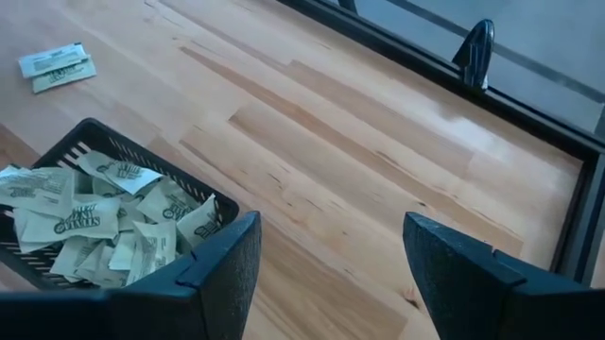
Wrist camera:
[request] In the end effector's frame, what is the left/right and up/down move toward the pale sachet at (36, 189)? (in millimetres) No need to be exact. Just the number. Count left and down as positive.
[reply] (210, 35)
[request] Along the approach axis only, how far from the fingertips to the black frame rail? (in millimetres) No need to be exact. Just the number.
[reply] 127
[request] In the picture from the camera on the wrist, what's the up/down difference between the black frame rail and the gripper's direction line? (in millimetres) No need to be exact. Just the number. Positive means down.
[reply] 103
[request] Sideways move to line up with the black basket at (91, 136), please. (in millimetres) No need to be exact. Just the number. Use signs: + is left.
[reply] 194
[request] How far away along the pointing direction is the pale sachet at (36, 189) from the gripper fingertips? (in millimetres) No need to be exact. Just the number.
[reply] 106
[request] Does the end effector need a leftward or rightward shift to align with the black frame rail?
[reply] right
